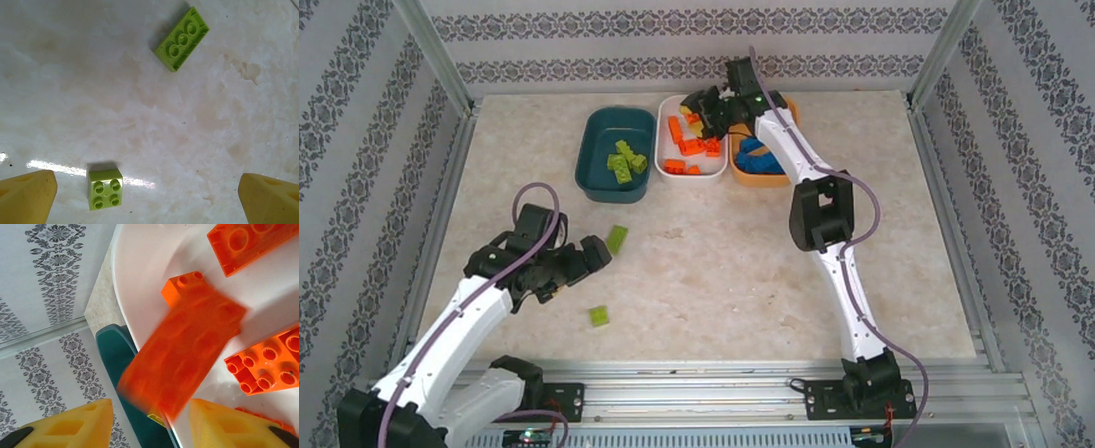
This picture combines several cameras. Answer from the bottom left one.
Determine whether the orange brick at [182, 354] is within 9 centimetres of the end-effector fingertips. yes
